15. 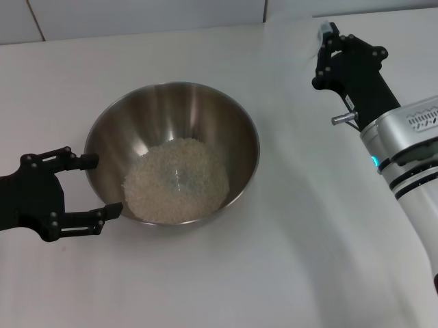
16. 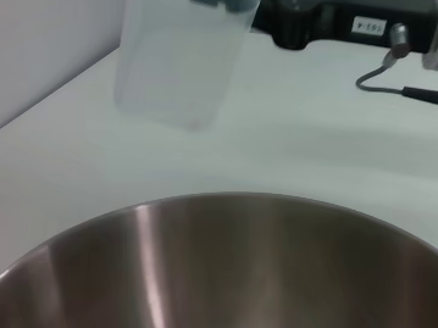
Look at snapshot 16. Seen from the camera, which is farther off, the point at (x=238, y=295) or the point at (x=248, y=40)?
The point at (x=248, y=40) sits farther back.

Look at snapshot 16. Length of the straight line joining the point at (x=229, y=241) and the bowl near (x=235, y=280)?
I get 2.0 cm.

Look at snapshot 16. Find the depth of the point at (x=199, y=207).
Maybe 38.2 cm.

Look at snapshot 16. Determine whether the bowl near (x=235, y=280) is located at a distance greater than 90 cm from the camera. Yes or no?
No

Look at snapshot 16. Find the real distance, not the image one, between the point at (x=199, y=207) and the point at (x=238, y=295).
It's about 5.0 cm.

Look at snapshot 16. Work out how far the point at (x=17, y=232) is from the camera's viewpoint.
Maybe 51.7 cm.

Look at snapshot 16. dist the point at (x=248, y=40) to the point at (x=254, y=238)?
Estimated: 49.2 cm.

